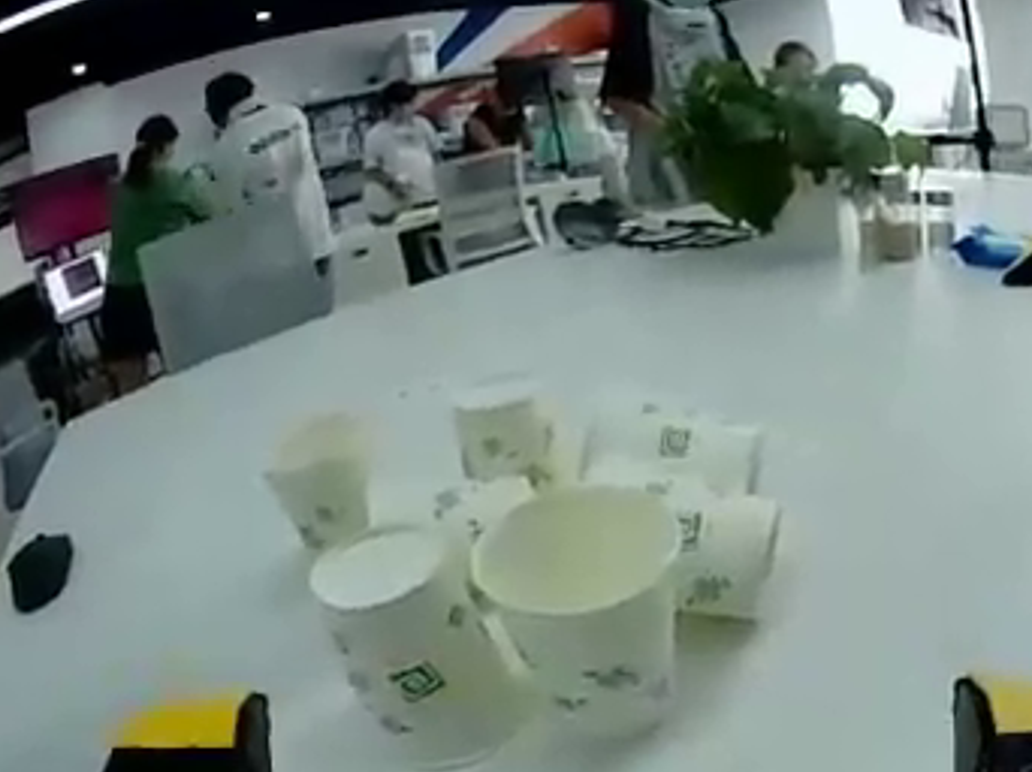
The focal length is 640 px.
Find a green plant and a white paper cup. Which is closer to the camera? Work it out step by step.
Green plant: pixel (746, 134), depth ≈ 76.7 cm
White paper cup: pixel (577, 565), depth ≈ 23.0 cm
Depths: 23.0 < 76.7
Answer: white paper cup
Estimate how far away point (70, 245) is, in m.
2.106
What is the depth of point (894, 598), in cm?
26.5
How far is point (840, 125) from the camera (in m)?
0.769
